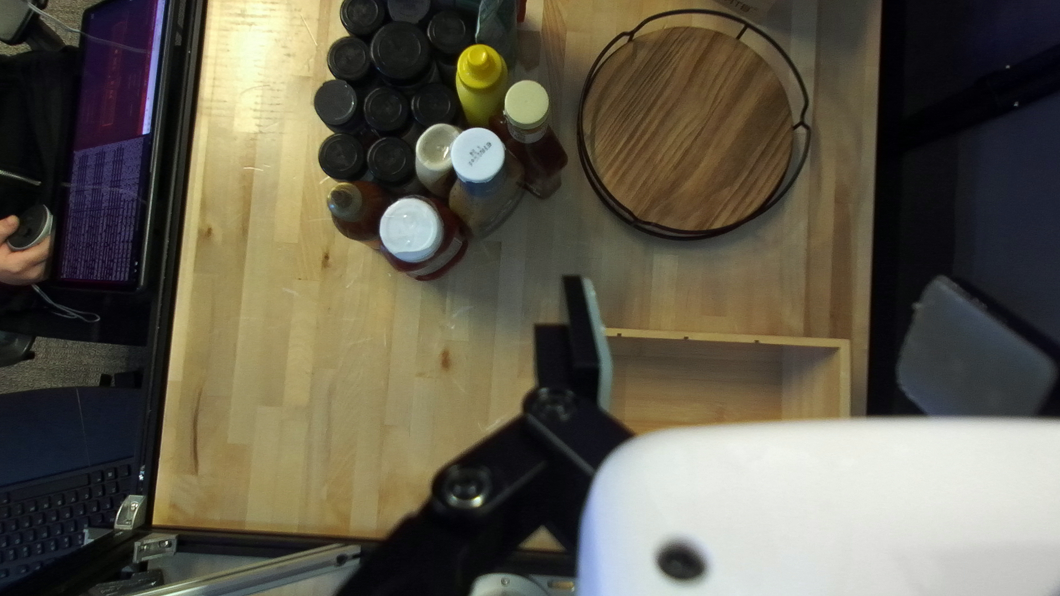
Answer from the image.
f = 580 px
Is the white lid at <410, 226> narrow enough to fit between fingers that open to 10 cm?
yes
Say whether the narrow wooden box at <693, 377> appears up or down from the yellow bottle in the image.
down
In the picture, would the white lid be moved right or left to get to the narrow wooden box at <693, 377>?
right
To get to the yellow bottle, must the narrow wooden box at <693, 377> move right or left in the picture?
left
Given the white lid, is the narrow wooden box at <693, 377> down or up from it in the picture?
down
